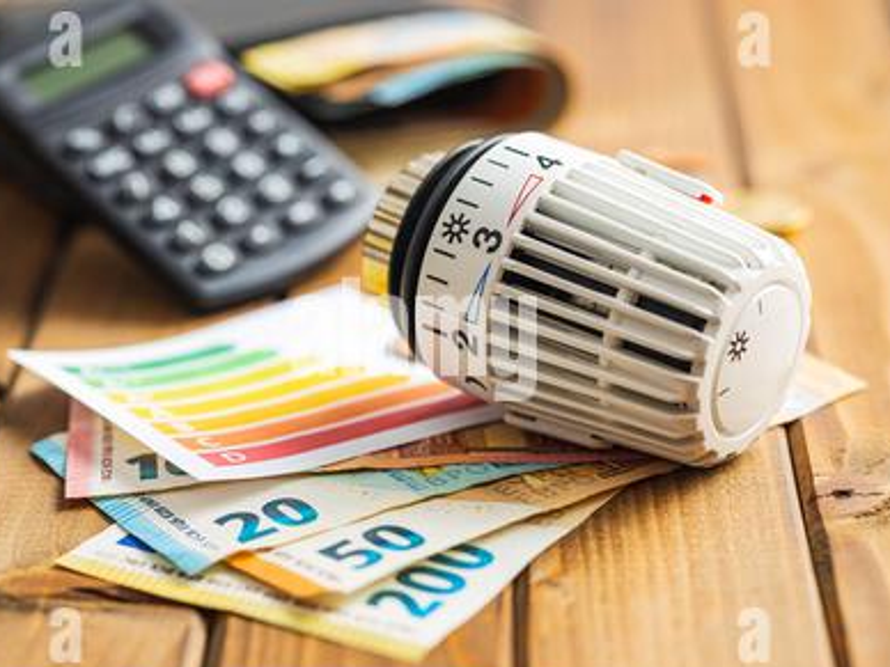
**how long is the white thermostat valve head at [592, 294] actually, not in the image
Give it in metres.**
Approximately 0.085 m

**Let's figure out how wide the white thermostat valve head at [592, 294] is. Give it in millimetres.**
Approximately 56 mm

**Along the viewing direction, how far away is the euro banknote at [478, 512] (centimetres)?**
Approximately 52.5 cm

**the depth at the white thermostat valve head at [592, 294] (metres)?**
Approximately 0.517 m

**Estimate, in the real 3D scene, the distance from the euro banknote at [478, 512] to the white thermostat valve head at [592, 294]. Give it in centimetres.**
Approximately 4.8 cm

